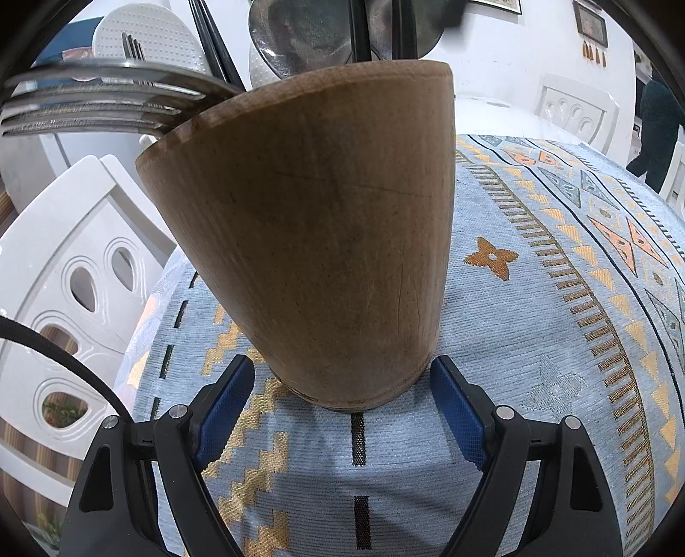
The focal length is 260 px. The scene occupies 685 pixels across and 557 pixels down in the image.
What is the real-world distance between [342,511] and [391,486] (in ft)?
0.08

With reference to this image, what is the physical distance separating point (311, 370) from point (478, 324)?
0.10 m

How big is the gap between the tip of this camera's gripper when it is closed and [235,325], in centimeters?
7.4

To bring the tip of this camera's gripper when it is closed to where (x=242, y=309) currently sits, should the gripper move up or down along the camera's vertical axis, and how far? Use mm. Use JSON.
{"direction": "up", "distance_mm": 29}

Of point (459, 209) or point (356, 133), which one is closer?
point (356, 133)

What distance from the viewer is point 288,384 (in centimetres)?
10.9

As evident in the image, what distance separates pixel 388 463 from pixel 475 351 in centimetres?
7.1

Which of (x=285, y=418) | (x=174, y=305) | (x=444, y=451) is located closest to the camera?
(x=444, y=451)

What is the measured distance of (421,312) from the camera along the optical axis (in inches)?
3.09

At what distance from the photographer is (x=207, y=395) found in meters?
0.08

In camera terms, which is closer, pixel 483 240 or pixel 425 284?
pixel 425 284

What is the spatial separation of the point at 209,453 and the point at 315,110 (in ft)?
0.30

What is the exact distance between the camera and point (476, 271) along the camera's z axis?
0.16 metres

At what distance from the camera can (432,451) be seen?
0.09 meters

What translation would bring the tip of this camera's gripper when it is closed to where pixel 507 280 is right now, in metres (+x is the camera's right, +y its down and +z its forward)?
(0.111, -0.039, 0.016)

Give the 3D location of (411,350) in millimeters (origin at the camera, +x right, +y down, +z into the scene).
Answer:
(26, 23, 91)

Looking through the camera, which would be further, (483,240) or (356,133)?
(483,240)

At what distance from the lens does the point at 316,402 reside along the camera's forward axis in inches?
4.37

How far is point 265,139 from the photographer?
3.4cm

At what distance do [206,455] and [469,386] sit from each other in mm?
94

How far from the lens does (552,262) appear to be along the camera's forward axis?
0.480ft

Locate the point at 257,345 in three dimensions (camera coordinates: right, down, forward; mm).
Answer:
(-28, 20, 87)

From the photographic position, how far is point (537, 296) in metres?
0.13

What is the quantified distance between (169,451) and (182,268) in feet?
0.69

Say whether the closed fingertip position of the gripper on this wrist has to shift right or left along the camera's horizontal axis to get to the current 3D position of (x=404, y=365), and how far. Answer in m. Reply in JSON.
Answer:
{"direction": "right", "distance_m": 0.025}

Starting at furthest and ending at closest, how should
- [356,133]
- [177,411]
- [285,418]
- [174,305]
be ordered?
[174,305]
[285,418]
[177,411]
[356,133]

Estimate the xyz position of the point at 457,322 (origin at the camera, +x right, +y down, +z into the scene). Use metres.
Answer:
(0.067, 0.020, 0.136)
